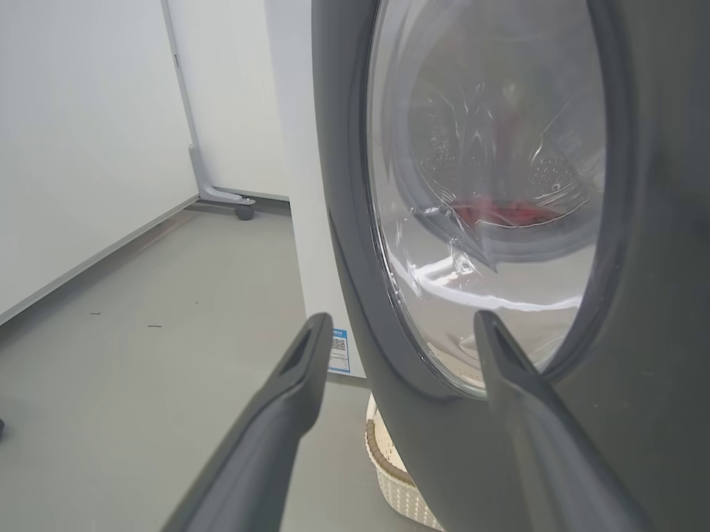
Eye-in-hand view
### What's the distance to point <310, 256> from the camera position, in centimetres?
52.8 cm

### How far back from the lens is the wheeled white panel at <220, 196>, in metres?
1.234 m

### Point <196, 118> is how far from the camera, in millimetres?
1207 mm

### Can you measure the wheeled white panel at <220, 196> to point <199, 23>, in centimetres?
48.3 cm

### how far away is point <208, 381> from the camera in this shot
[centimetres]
57.3 cm

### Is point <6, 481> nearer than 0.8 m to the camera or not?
yes

